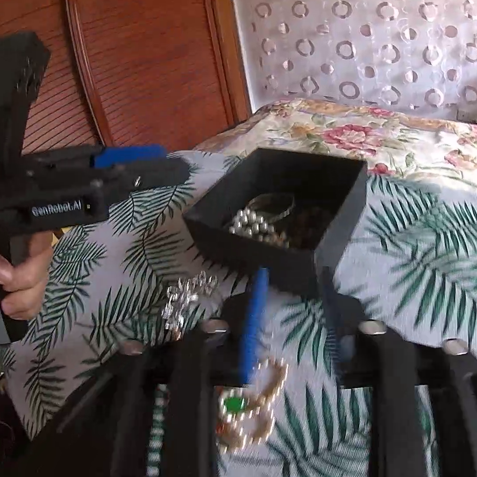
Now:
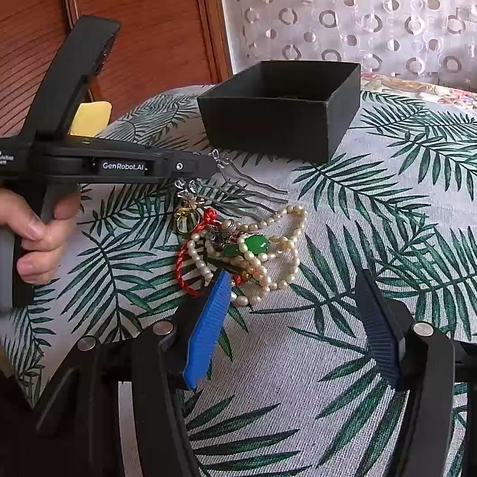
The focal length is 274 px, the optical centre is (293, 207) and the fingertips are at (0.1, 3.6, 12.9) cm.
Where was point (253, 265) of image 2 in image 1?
[231, 428]
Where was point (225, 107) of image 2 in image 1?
[210, 233]
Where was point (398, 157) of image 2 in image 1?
[398, 290]
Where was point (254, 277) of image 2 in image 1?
[233, 433]
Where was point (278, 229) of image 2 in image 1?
[259, 383]
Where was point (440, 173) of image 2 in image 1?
[442, 311]
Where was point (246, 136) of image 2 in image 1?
[235, 260]
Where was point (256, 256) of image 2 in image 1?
[234, 417]
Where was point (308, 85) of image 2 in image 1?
[308, 186]
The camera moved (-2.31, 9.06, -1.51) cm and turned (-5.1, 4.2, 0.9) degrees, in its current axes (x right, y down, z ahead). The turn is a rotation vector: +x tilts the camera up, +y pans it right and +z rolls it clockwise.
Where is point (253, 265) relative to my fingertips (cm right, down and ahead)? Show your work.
In image 1: (231, 428)
Lens distortion: too large to triangulate
Estimated depth ≈ 14.7 cm
Right of the camera = (x - centre x) * depth / focal length = (253 - 293) * 14.7 / 274 = -2.1 cm
Down from the camera = (y - centre y) * depth / focal length = (265 - 207) * 14.7 / 274 = 3.1 cm
From the fingertips = (right, down, depth) - fingertips = (-2.1, 3.1, 14.7) - (0.1, 3.6, 12.9) = (-2.2, -0.5, 1.8) cm
If I closed now, would that point be between the fingertips? no
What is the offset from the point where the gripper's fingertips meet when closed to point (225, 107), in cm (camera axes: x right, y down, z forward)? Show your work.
In image 1: (210, 233)
Lens distortion: too large to triangulate
Estimated depth ≈ 22.4 cm
Right of the camera ≈ -6.0 cm
Down from the camera ≈ -8.8 cm
From the fingertips = (right, down, depth) - fingertips = (-6.0, -8.8, 22.4) - (0.1, 3.6, 12.9) = (-6.1, -12.4, 9.5) cm
If I closed now, would that point be between the fingertips? no
